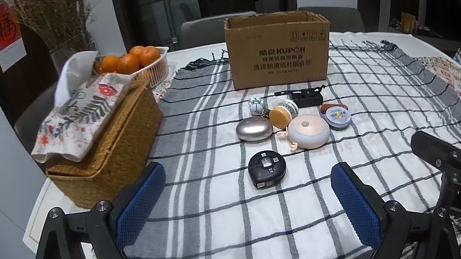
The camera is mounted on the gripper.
> What's the grasp width for the black round gadget, in cm? Reply in plain English.
roughly 5.2 cm
> The black round gadget located at column 267, row 166 from the cardboard box located at column 282, row 47, distance, in cm? Reply in plain English.
That's roughly 26.3 cm.
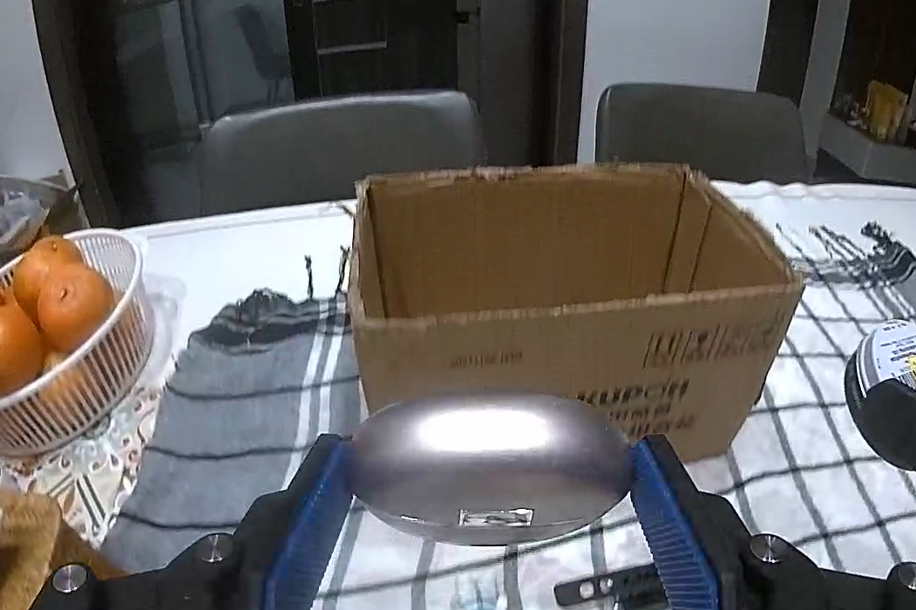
> The silver oval case located at column 464, row 468 from the cardboard box located at column 615, row 255, distance, in cm? Reply in plain English.
That's roughly 31.6 cm.
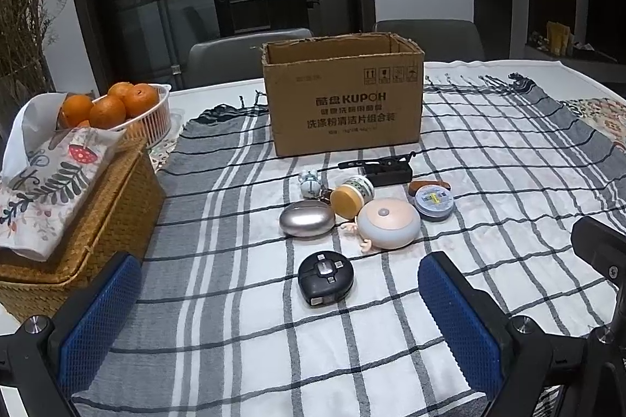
> The black round gadget located at column 327, row 271 from the small jar located at column 354, row 193, distance, in cm? Reply in plain English.
That's roughly 10.7 cm.
